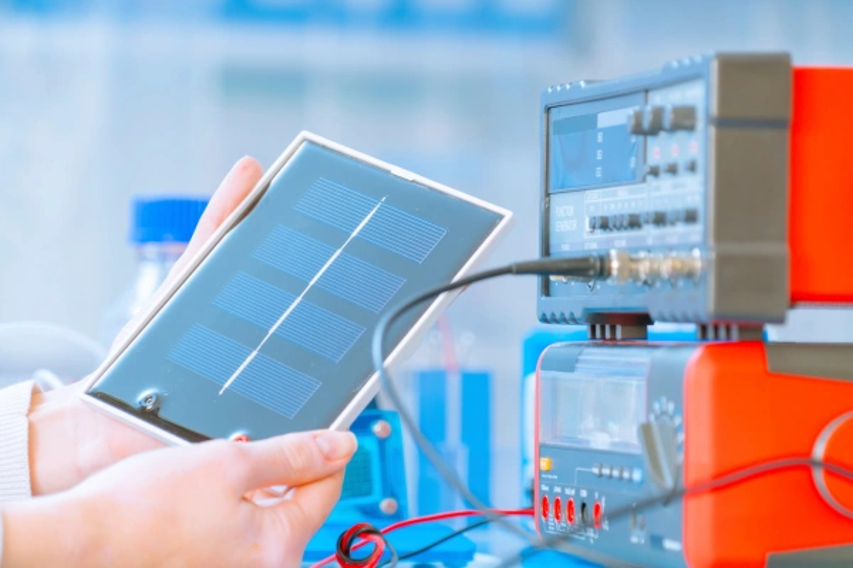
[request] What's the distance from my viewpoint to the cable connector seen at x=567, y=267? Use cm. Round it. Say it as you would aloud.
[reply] sixty-two centimetres
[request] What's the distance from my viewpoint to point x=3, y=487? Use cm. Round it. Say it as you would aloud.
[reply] seventy-three centimetres
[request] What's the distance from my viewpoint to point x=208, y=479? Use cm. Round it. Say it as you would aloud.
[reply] sixty centimetres
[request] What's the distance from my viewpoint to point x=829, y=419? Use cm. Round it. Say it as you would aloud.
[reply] sixty centimetres
